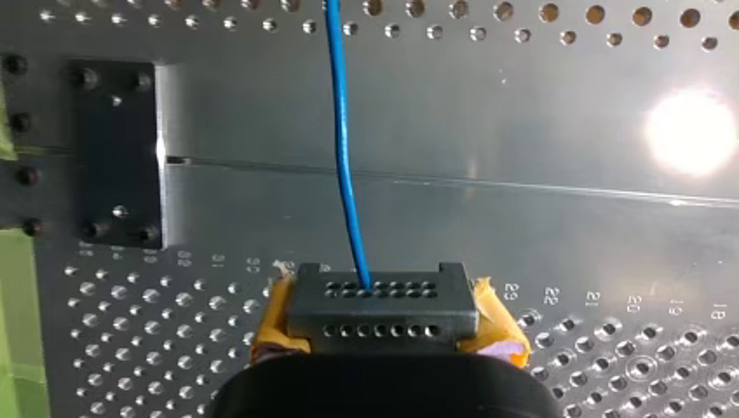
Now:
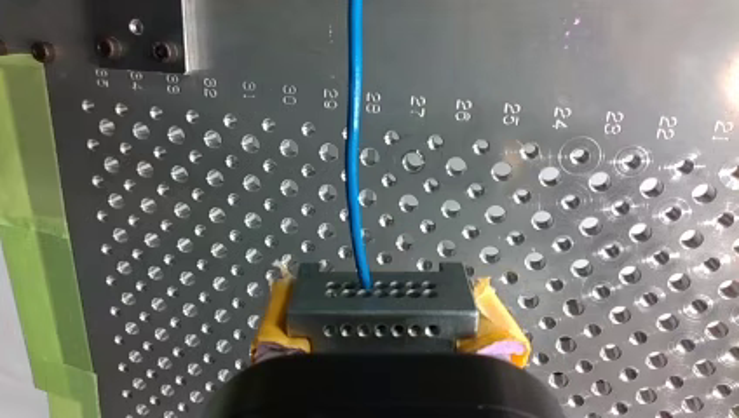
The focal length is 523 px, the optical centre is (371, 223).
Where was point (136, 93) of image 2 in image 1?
[117, 261]
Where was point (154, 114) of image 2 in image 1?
[132, 278]
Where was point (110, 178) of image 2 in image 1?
[88, 331]
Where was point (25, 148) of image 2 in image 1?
[8, 305]
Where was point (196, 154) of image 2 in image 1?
[169, 310]
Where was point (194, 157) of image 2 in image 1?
[167, 313]
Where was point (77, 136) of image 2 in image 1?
[59, 296]
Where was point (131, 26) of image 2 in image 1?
[115, 211]
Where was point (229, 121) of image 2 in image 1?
[199, 285]
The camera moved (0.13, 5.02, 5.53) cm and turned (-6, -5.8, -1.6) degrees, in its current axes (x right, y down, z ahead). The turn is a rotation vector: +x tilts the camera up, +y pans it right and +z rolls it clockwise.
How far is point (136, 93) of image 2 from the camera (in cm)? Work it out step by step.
Same point in image 1: (117, 261)
Lens distortion: small
With the camera's turn undone = (117, 261) rotated by (6, 5.8, 1.6) degrees = (180, 200)
Shift in y = 200 − 93 = 107 px
Pixels from centre = 200 − 223 = -23 px
Depth = (focal length × move down − pixels from centre × move ahead) / shift = (523 × 5.02 − (-23) × 5.53) / 107 = (2625.46 − (-127.19)) / 107 = 2752.65 / 107 = 25.7 cm
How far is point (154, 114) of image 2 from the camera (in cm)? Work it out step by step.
Same point in image 1: (132, 278)
Lens distortion: small
With the camera's turn undone = (132, 278) rotated by (6, 5.8, 1.6) degrees = (194, 216)
Shift in y = 216 − 114 = 102 px
Pixels from centre = 216 − 223 = -7 px
Depth = (focal length × move down − pixels from centre × move ahead) / shift = (523 × 5.02 − (-7) × 5.53) / 102 = (2625.46 − (-38.71)) / 102 = 2664.17 / 102 = 26.1 cm
